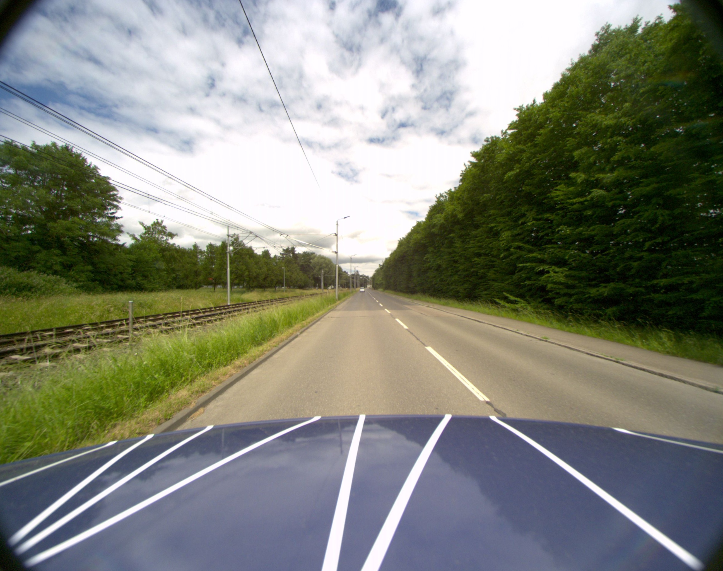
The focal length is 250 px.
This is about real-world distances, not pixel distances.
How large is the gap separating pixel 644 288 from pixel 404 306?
48.6 ft

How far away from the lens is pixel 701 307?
7.94 meters

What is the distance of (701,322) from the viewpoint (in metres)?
8.28

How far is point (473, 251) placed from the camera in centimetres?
1992

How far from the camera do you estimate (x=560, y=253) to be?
12.5 m

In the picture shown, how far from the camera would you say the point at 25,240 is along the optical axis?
24.6 m

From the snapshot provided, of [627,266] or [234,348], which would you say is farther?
[627,266]

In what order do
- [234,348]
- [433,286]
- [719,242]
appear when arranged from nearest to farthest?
1. [234,348]
2. [719,242]
3. [433,286]

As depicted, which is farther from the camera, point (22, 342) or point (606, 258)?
point (606, 258)

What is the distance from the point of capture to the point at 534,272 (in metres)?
14.0

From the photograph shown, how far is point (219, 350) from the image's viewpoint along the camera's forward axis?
206 inches

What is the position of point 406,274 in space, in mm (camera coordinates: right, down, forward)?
(8612, -2682, 50318)

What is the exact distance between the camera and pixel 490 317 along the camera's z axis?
13771 millimetres

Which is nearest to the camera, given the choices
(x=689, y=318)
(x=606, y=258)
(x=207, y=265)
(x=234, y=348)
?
(x=234, y=348)

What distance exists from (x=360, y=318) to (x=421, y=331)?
475 centimetres

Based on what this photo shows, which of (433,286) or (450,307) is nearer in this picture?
(450,307)

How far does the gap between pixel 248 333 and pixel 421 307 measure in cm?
1608

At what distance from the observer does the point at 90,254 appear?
2893 centimetres

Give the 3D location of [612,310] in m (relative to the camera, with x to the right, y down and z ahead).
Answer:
(9.92, 0.87, 10.08)

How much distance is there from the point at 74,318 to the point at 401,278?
173ft

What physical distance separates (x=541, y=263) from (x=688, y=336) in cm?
691

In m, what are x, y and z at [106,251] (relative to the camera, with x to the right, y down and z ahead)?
(-29.13, -4.22, 28.83)

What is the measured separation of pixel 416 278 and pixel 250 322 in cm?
3855
